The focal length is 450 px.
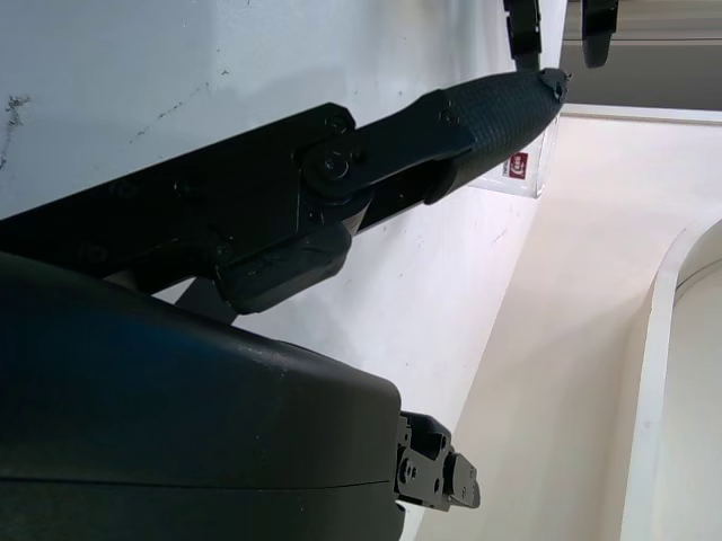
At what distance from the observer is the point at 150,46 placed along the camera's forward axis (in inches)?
5.00

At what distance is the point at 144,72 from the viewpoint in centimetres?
12.7

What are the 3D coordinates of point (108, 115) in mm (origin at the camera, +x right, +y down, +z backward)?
(-72, -43, -121)

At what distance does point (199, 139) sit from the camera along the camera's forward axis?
0.149 m

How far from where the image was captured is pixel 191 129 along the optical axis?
14.5 cm

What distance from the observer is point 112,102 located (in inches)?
4.77

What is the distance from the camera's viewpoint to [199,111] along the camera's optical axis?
14.6 centimetres

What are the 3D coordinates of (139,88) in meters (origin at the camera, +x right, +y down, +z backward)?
(-0.067, -0.053, -0.127)

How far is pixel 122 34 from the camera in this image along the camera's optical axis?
0.120 metres

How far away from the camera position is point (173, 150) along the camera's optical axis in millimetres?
141

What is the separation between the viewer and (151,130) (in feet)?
0.437
